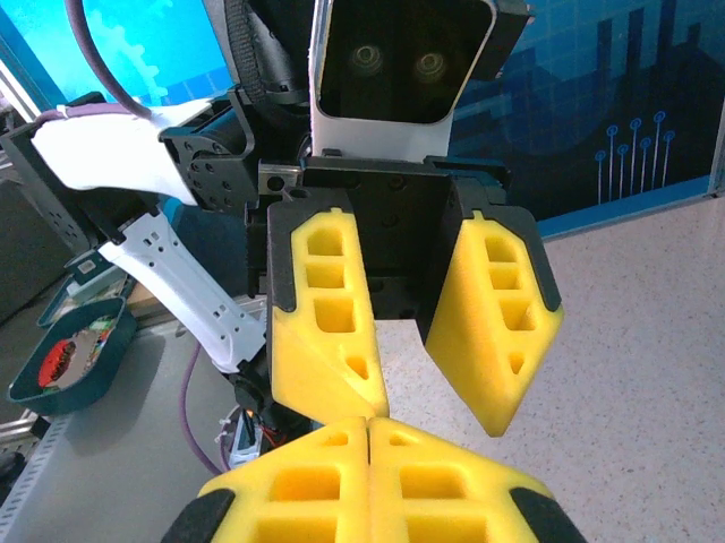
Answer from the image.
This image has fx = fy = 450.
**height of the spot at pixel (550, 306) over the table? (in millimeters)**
394

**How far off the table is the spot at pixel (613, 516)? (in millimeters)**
0

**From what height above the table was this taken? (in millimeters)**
492

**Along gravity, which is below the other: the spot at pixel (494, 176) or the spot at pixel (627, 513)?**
spot at pixel (627, 513)

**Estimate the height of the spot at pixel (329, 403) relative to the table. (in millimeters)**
406

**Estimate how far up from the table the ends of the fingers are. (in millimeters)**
411

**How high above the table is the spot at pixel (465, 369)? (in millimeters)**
379

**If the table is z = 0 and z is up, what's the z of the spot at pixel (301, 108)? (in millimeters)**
436

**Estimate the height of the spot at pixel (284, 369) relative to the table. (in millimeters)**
412

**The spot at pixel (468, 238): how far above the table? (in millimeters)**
409

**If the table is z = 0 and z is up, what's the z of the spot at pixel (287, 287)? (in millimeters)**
428

